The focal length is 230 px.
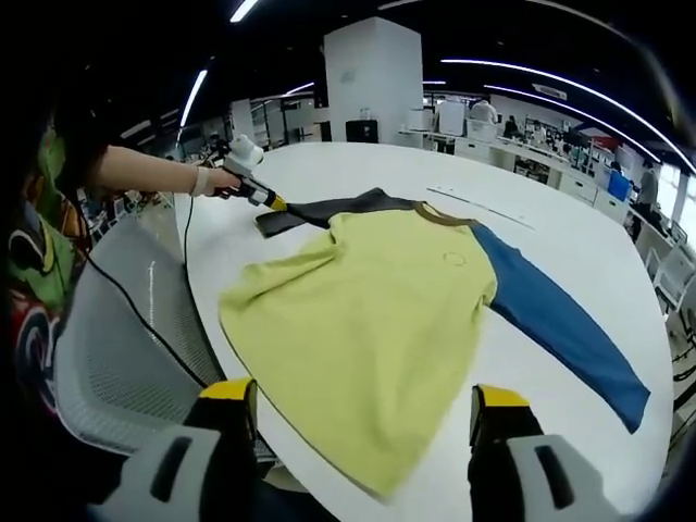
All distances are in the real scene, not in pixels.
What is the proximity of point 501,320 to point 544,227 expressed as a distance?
0.352 meters

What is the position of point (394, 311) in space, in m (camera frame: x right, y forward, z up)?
(0.036, 0.245, -0.036)

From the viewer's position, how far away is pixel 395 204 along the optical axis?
0.463 meters

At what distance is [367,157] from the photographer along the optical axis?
921 mm

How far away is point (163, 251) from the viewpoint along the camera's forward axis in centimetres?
33.1

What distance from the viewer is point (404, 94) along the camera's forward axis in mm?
2323

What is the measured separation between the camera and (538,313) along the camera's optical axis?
0.221 meters

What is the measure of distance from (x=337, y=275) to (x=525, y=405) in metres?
0.256

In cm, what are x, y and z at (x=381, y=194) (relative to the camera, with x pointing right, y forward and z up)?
(4.7, 50.7, 19.6)

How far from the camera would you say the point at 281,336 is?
22.9 centimetres

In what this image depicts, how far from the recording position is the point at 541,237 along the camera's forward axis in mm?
361

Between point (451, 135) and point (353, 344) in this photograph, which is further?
point (451, 135)

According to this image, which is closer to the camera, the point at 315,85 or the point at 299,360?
the point at 299,360

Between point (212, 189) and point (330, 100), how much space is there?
320.2cm

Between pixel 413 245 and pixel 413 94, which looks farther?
pixel 413 94

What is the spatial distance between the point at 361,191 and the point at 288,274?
336 millimetres

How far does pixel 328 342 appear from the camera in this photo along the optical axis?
0.221 meters

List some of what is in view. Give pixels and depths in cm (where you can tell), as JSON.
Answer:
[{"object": "thin pale strip", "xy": [477, 204], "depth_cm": 47.5}, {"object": "round white table", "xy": [587, 250]}, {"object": "grey mesh chair", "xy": [121, 336]}]
